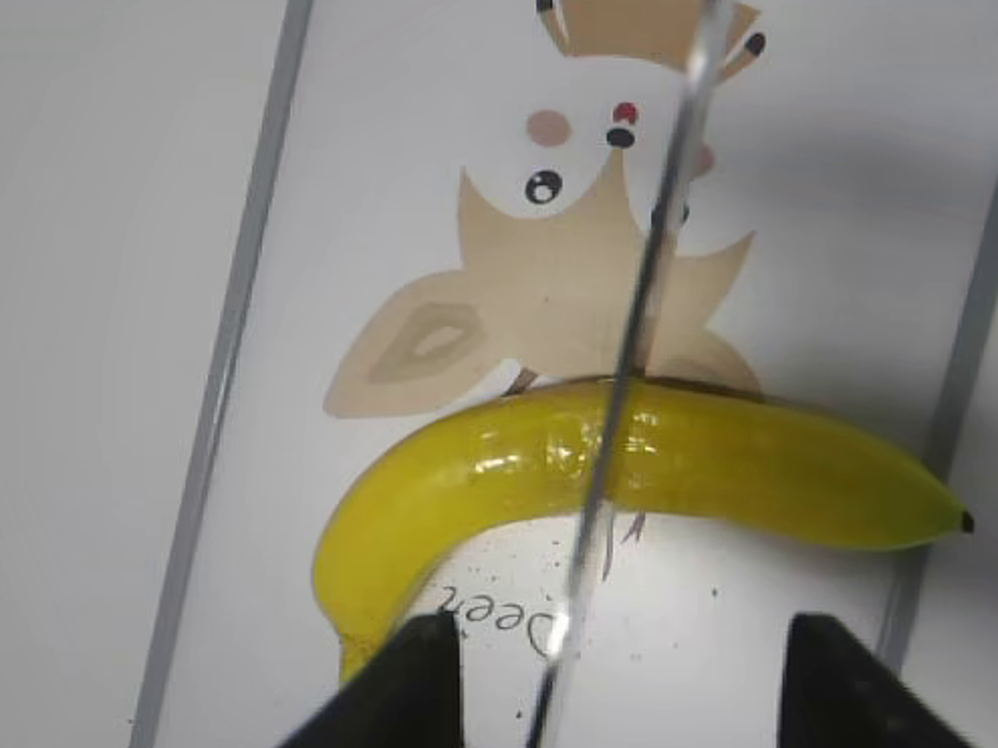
What is the depth gap between the gripper fingertips and the banana, along the approach direction only? Give it in cm. Number only. 12.6
How far sideways, vertically and forward or back is the blade from the tool tip? Give it in cm. Number only. Count left and up and forward as positive. -2.9, 7.8, 19.9
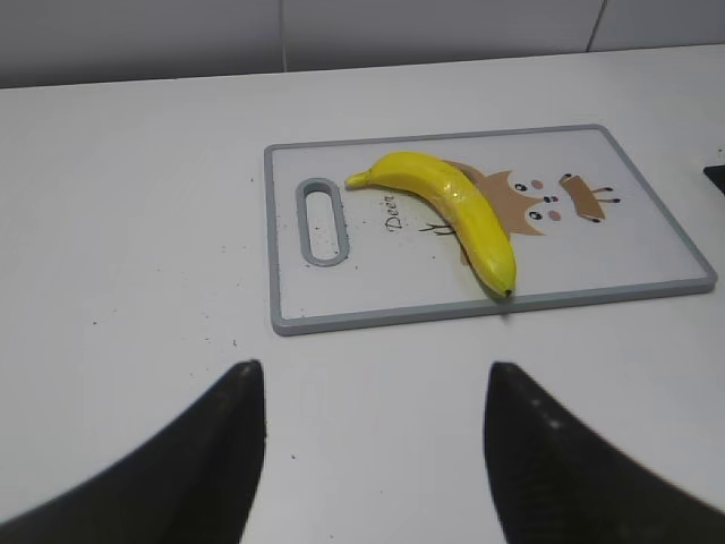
What is the depth gap between the gripper fingertips and the banana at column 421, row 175, along the approach direction only? Give it in cm. Number only. 37.2
